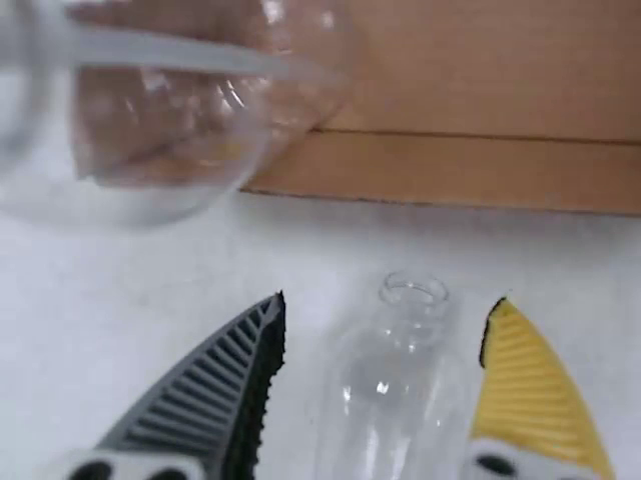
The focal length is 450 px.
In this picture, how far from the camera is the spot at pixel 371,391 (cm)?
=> 16.9 centimetres
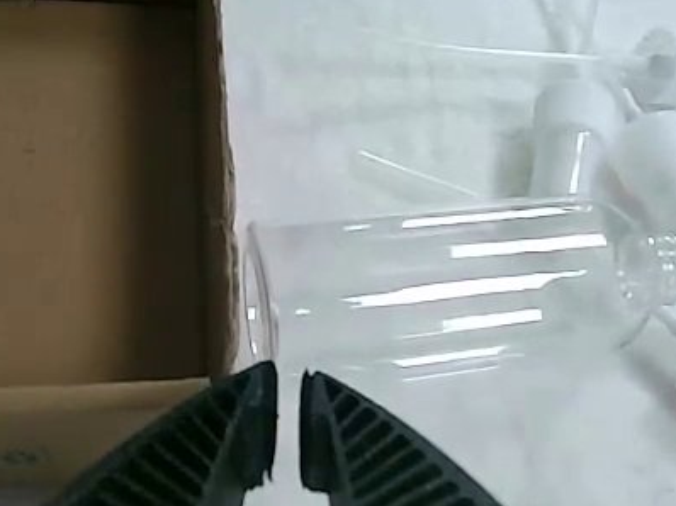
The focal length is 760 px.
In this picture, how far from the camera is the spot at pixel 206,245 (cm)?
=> 18.3 centimetres
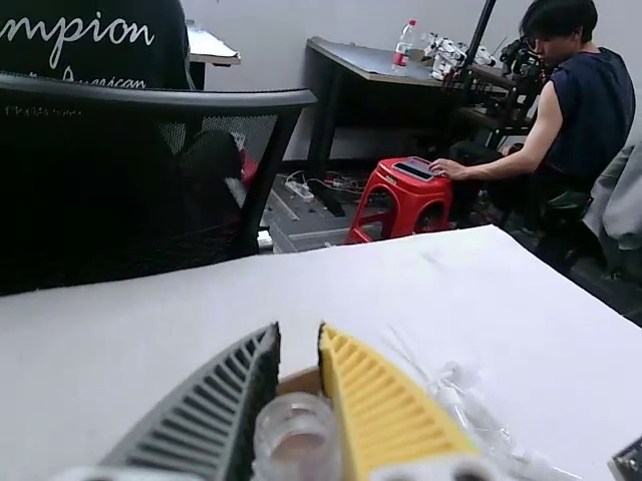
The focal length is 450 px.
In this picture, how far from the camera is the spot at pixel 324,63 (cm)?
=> 215.5 centimetres
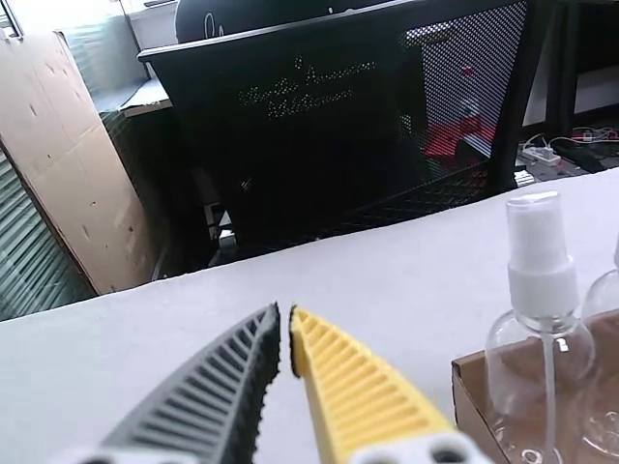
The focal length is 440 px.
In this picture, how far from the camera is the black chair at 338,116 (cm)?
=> 52.8 centimetres
